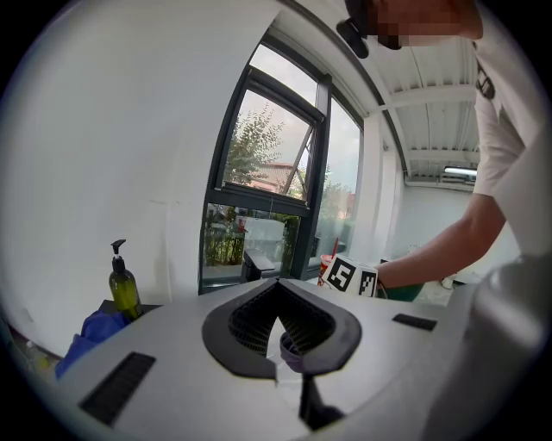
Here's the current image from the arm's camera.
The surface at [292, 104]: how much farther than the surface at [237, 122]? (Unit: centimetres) 11.9 cm
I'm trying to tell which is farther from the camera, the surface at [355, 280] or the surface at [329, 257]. the surface at [329, 257]
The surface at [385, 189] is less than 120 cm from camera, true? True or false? false
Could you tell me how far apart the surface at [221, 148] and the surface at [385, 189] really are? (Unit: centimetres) 260.5 cm
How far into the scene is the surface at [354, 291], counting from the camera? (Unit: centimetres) 17.4 cm
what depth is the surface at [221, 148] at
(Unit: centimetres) 58.6 cm
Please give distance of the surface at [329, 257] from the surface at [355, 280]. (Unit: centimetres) 33.4 cm
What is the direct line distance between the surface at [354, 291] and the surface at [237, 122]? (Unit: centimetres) 92.2 cm
